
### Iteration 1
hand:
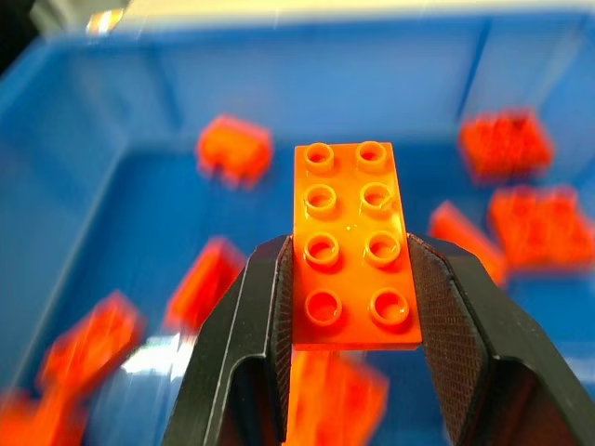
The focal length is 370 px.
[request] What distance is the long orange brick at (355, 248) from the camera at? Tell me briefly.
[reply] Close to 9.5 cm.
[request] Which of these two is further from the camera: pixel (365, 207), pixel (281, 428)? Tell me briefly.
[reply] Pixel (365, 207) is deeper.
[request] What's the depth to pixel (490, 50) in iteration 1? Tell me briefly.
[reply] The depth is 18.6 cm.

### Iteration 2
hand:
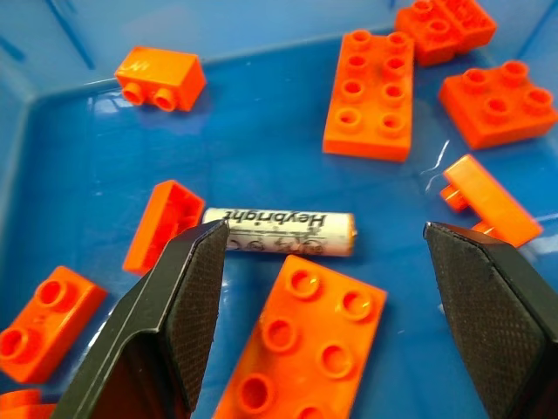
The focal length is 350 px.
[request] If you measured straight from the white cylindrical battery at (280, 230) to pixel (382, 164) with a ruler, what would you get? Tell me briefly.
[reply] My estimate is 5.2 cm.
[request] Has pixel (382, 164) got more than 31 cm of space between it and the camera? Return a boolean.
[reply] false
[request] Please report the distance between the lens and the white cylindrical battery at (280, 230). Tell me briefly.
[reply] The white cylindrical battery at (280, 230) sits about 10.9 cm away.
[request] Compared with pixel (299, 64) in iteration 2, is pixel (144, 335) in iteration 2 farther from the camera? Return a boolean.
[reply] false
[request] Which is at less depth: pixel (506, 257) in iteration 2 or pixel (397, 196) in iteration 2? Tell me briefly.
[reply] That would be pixel (506, 257) in iteration 2.
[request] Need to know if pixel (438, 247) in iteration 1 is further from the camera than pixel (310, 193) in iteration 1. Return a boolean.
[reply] false
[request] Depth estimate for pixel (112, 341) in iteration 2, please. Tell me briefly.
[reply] It's 5.5 cm away.
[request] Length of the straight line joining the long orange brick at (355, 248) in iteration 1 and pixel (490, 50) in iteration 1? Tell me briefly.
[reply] I get 15.7 cm.
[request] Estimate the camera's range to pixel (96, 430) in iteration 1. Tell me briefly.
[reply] The camera is 13.4 cm from pixel (96, 430) in iteration 1.
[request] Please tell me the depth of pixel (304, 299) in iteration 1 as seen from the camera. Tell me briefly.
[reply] It's roughly 8.9 cm from the lens.
